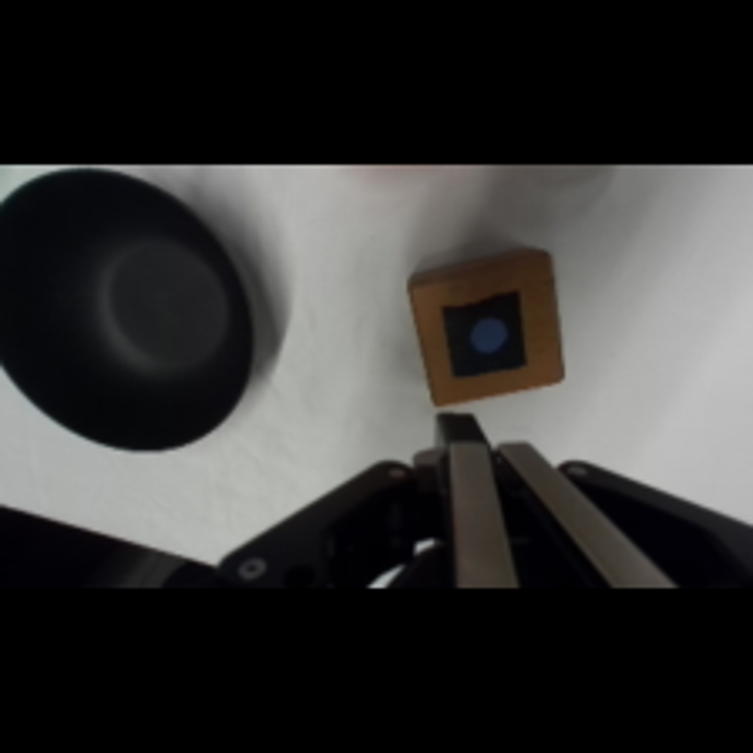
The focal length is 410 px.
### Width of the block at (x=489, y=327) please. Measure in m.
0.080 meters

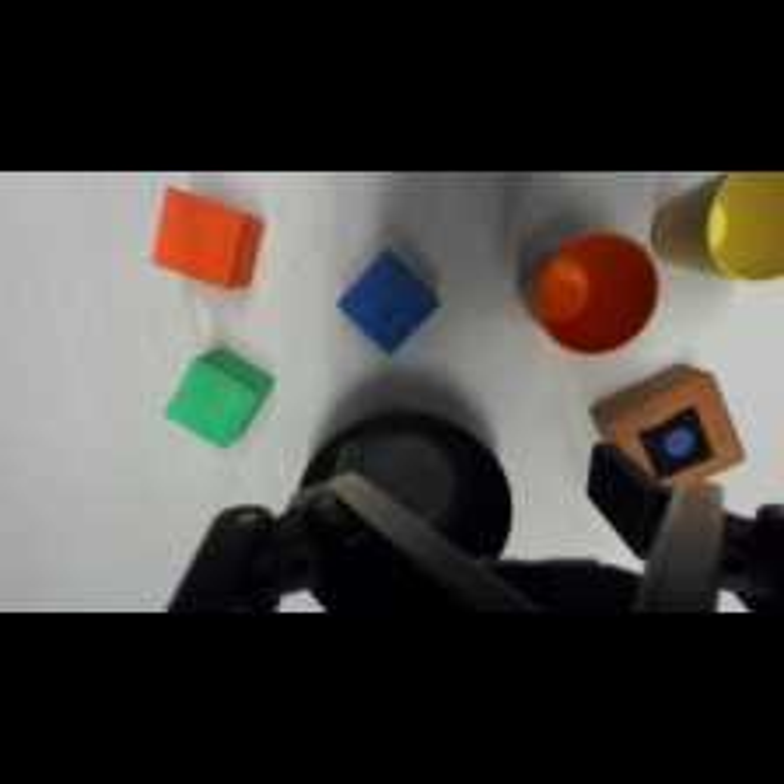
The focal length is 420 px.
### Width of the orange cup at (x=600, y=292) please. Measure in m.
0.091 meters

